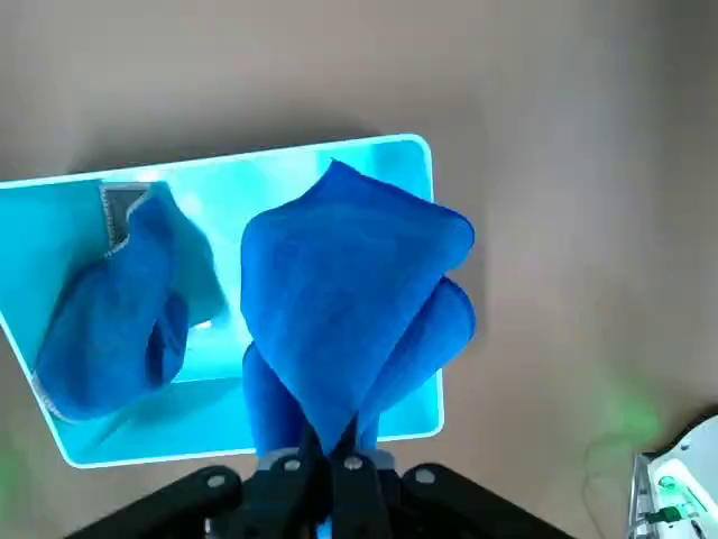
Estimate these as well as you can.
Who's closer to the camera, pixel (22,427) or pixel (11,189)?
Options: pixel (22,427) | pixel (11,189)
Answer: pixel (11,189)
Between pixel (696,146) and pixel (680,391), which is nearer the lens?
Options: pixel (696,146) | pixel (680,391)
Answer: pixel (696,146)
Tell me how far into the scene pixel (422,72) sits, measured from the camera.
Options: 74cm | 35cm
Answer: 35cm
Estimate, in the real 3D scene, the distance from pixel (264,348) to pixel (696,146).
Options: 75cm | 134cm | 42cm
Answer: 42cm
